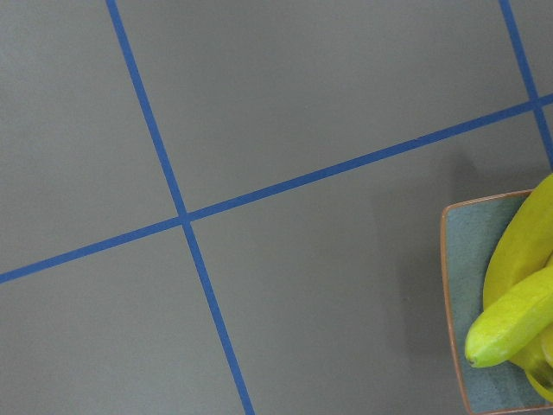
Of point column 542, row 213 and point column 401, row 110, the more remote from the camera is point column 401, row 110.
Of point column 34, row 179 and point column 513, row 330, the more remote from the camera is point column 34, row 179.
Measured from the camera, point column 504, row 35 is 43cm away.
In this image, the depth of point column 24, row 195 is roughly 45cm.
